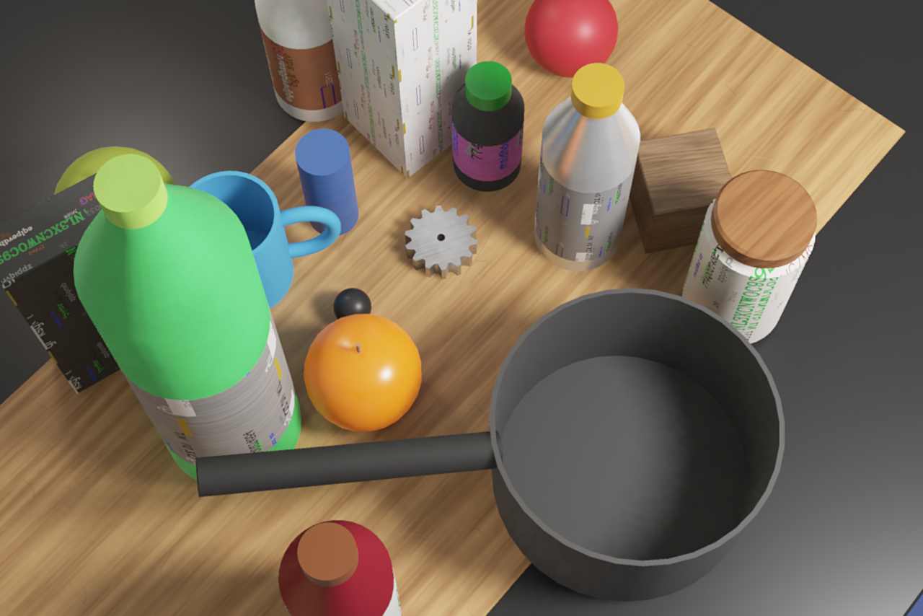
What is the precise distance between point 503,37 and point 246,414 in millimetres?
386

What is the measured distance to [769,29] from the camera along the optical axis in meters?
1.04

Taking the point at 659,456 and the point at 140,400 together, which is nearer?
the point at 140,400

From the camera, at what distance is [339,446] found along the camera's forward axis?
0.79 meters

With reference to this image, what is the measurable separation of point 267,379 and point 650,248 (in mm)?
299

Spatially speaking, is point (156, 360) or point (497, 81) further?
point (497, 81)

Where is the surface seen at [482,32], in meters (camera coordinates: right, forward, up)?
(0.015, 1.042, 0.203)

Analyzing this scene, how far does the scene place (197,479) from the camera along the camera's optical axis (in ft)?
2.54

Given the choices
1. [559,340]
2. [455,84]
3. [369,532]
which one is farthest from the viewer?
[455,84]

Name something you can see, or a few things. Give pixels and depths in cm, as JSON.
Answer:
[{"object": "ball", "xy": [351, 303], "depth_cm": 92.2}, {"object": "cylinder", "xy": [327, 176], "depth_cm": 89.8}]

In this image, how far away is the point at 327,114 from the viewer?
1005 millimetres

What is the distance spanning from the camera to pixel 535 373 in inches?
35.44

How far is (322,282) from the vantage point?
956mm

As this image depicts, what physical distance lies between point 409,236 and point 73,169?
0.22 metres

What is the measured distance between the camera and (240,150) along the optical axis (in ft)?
3.29

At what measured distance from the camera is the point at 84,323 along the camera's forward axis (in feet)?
2.81

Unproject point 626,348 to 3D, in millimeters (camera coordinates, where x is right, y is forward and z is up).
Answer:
(108, 916, -26)

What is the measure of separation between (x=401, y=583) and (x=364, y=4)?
0.35 metres
